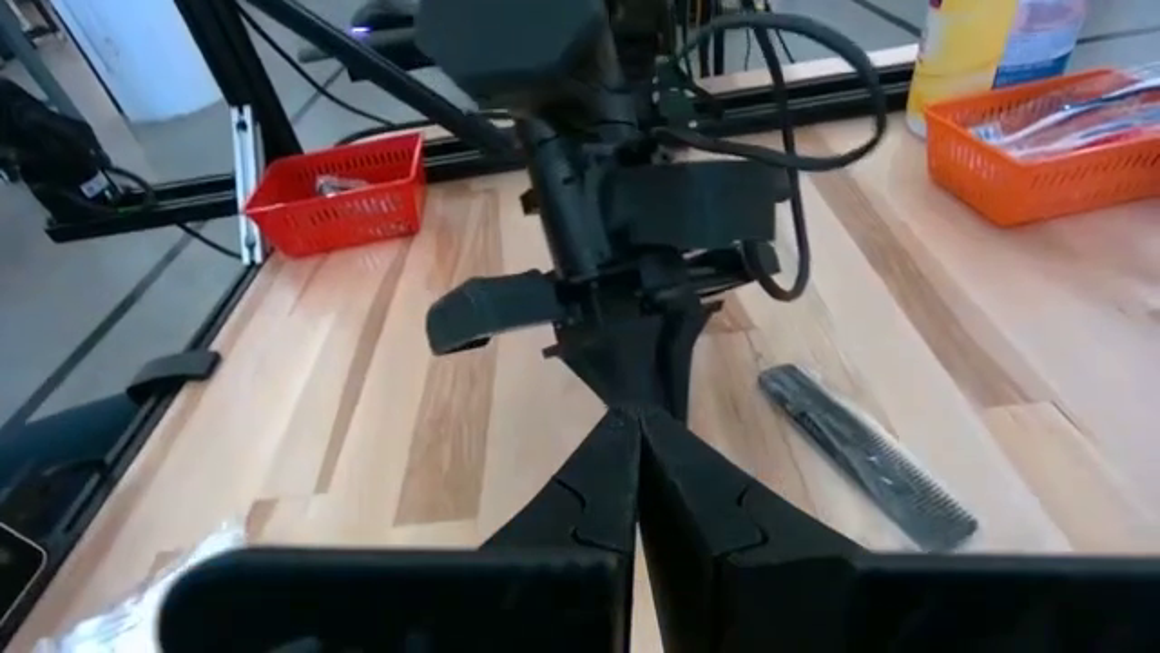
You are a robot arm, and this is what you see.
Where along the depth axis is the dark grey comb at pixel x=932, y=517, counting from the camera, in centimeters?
26.7
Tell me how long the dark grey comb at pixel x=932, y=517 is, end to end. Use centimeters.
12.3
